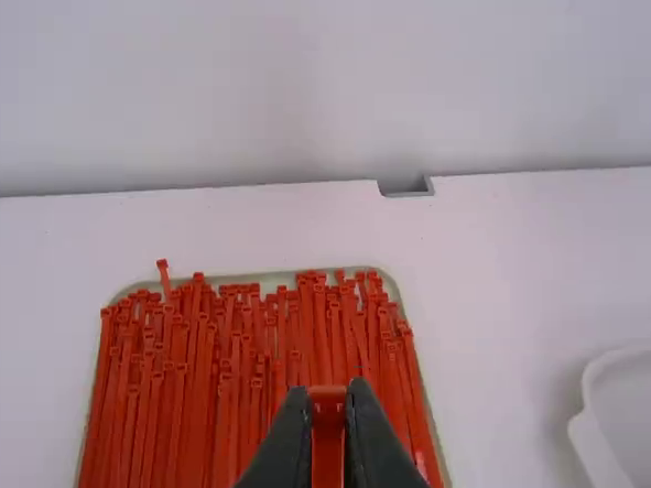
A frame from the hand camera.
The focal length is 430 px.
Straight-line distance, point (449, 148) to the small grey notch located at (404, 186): 70 mm.
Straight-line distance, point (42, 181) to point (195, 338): 273 mm.
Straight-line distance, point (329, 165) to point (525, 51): 235 mm.
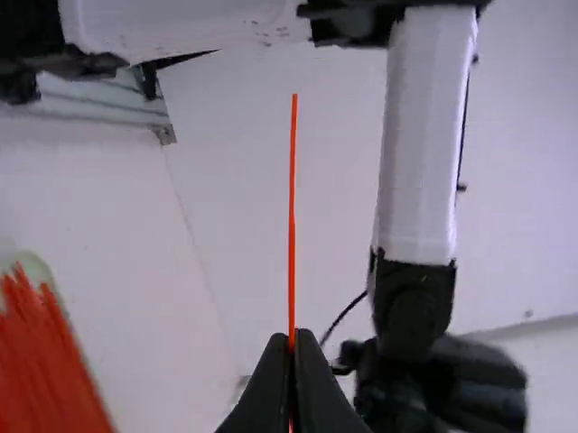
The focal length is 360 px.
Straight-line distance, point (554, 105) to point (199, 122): 738 mm.
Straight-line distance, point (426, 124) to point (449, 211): 63 mm.
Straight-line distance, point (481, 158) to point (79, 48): 734 mm.
